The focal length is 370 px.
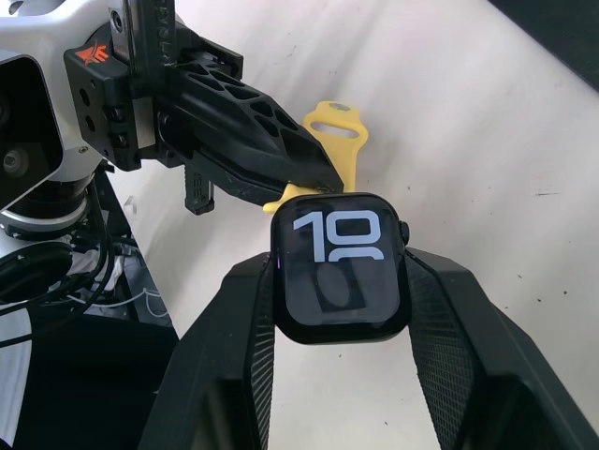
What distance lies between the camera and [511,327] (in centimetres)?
6.4

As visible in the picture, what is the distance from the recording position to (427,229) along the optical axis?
16.4cm

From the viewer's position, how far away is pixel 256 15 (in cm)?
32.4

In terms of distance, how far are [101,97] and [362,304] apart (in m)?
0.102

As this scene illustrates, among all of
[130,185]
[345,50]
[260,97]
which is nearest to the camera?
[260,97]

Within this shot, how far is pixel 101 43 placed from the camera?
12.3cm

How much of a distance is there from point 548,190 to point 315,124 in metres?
0.094

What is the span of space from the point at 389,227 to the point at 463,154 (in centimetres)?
8.8

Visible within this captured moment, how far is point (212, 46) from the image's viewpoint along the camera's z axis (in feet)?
0.503

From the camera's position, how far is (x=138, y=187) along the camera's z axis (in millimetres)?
412

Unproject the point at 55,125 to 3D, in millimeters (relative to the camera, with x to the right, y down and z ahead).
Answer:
(-83, -33, 124)

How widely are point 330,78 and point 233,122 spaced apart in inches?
5.58

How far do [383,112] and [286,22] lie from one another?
143 mm

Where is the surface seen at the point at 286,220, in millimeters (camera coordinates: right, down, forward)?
(-3, -1, 96)

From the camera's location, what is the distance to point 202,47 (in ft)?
0.502

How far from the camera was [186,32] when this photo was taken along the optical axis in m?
0.141

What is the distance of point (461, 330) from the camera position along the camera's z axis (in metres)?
0.063

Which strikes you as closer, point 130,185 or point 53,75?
point 53,75

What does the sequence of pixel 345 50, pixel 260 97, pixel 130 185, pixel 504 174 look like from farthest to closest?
pixel 130 185 > pixel 345 50 > pixel 504 174 > pixel 260 97

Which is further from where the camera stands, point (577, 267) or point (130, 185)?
point (130, 185)

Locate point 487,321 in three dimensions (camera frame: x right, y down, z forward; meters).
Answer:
(0.033, 0.017, 0.064)

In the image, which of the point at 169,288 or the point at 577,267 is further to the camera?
the point at 169,288
